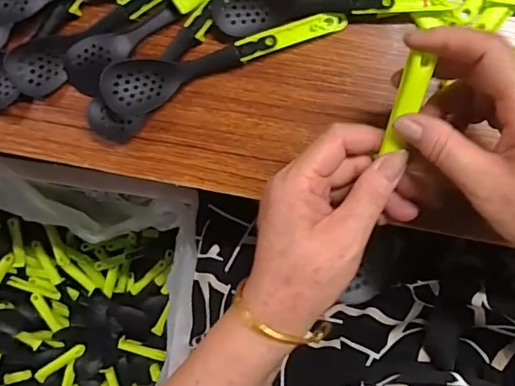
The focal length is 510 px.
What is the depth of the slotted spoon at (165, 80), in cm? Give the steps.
Edge pixels: (99, 86), (346, 26)
Actual size across the line of sight ≈ 18.5 cm
Size in pixels = √((346 - 99)² + (86 - 26)²) = 254 px
Distance = focal length · actual size / size in pixels = 510 · 18.5 / 254 = 37.1 cm
